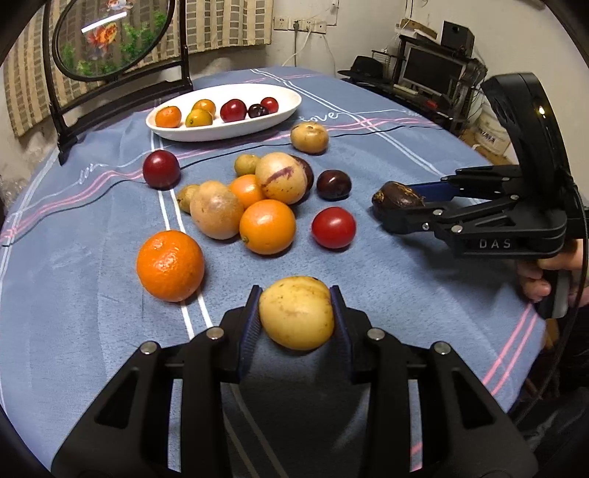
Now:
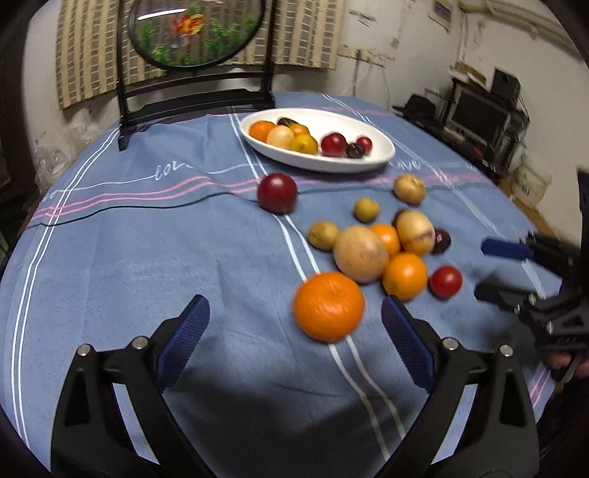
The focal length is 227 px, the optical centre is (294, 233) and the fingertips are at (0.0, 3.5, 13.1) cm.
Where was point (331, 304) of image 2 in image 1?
[155, 260]
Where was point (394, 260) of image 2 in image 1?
[247, 210]
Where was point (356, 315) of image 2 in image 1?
[186, 270]
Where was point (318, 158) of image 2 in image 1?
[207, 127]
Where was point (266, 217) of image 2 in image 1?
[151, 194]
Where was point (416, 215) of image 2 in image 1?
[276, 156]
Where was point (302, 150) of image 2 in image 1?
[192, 124]
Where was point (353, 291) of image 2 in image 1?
[184, 245]
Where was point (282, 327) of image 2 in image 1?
[142, 291]
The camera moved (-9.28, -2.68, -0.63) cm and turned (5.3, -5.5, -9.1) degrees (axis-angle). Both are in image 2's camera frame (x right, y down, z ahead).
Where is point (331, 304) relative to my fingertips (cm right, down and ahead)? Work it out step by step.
Match in image 1: (155, 260)
Lens distortion: too large to triangulate
Depth ≈ 12.3 cm
Right of the camera ≈ 2.1 cm
Down from the camera ≈ 4.0 cm
Offset = (right, down, depth) − fingertips = (2.1, 4.0, 12.3) − (0.0, 3.5, 13.1) = (2.1, 0.5, -0.8) cm
Is that point where the fingertips would close? maybe
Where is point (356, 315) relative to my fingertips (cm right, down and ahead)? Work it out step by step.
Match in image 1: (186, 270)
Lens distortion: too large to triangulate
Depth ≈ 12.5 cm
Right of the camera ≈ 3.7 cm
Down from the camera ≈ 4.9 cm
Offset = (right, down, depth) − fingertips = (3.7, 4.9, 12.5) − (0.0, 3.5, 13.1) = (3.7, 1.4, -0.6) cm
Is that point where the fingertips would close? maybe
